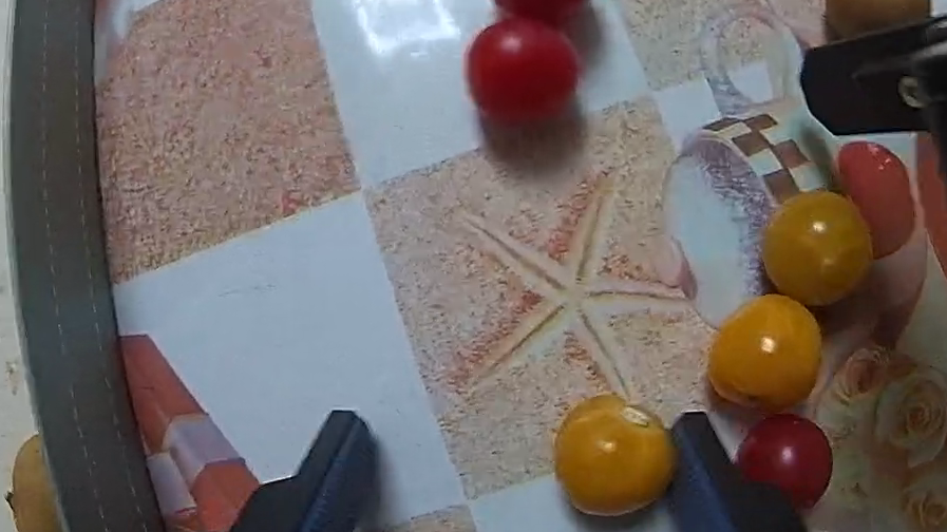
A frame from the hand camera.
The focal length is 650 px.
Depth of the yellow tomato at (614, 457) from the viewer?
10.5 cm

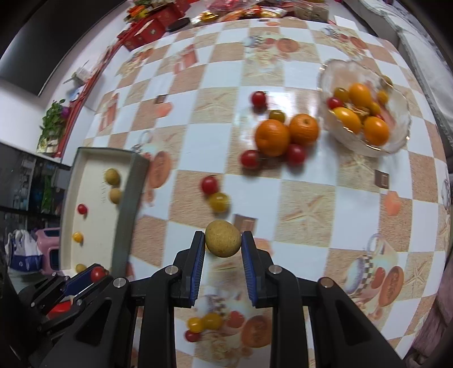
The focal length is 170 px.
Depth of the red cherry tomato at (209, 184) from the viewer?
18.2 cm

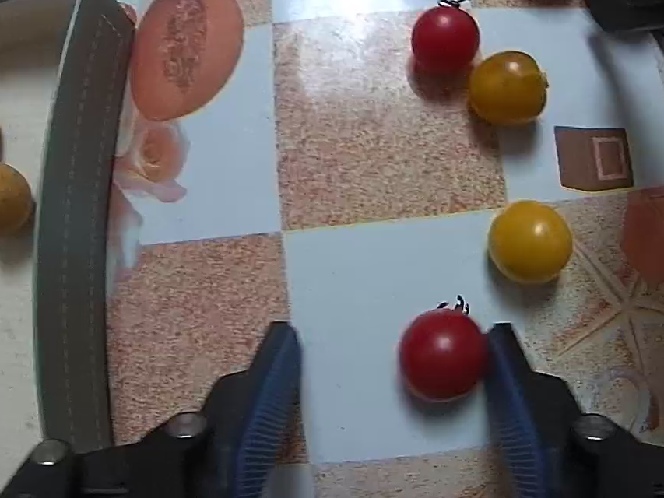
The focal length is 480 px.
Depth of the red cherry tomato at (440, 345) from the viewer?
11.0 cm

